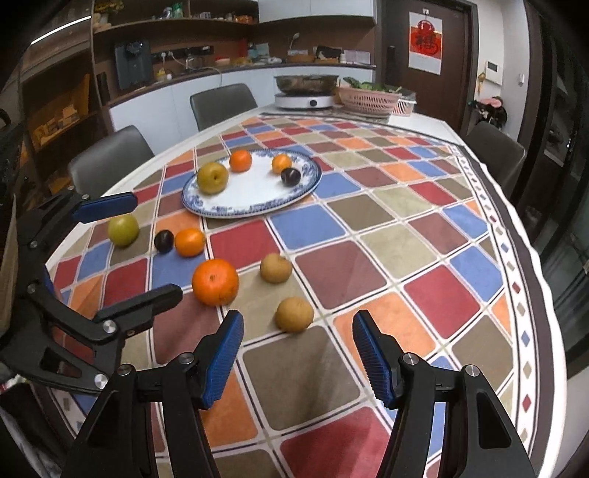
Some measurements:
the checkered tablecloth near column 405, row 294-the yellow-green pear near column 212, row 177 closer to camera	the checkered tablecloth
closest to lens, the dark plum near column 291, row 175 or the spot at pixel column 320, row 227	the spot at pixel column 320, row 227
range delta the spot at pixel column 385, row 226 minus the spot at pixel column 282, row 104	-48 cm
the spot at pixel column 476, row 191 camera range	33 cm
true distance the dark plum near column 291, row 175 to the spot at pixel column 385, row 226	15 cm
